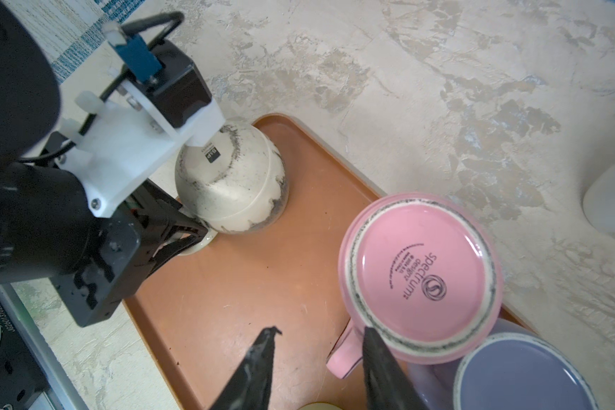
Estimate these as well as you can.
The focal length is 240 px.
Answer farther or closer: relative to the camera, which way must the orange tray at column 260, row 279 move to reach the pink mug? Closer.
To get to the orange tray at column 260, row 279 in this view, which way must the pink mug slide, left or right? Left.
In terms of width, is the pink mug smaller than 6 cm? No.
